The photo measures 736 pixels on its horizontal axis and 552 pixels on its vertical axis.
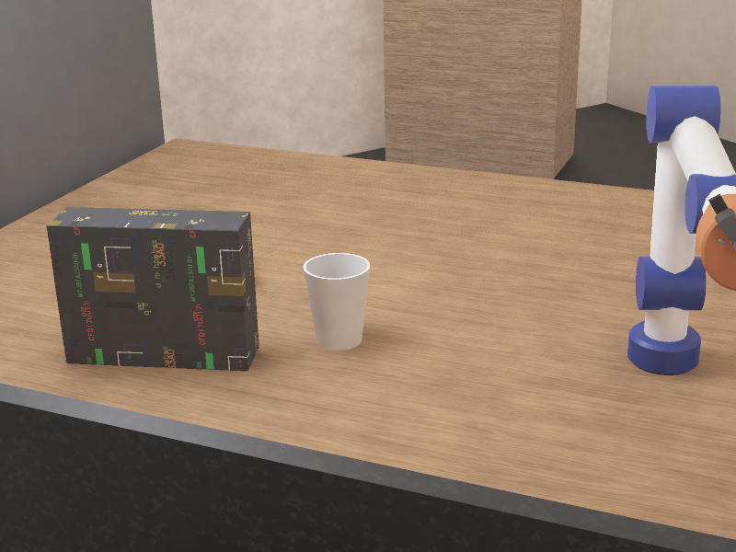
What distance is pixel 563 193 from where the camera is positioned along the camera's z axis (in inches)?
70.78

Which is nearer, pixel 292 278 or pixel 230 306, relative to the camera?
pixel 230 306

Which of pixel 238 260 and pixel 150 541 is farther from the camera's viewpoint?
pixel 238 260

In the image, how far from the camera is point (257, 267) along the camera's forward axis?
1548 mm

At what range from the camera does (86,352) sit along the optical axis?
128.9 centimetres

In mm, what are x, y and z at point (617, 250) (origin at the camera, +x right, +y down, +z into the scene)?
(351, -36, 1576)

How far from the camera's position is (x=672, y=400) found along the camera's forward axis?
1194mm

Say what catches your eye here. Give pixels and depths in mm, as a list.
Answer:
- box [155,287]: 1244 mm

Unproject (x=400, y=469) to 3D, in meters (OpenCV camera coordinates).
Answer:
(0.019, 0.115, 0.667)

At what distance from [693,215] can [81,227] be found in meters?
0.646

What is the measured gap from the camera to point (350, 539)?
678 millimetres

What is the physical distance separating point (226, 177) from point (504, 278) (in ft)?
2.014

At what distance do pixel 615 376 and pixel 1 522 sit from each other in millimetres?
699

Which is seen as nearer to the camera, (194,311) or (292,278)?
(194,311)

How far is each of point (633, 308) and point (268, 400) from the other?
48.9 centimetres

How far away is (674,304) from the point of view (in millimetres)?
1219

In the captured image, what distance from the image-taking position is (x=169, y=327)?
1.262 metres

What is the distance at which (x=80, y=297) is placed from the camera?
1.261 m
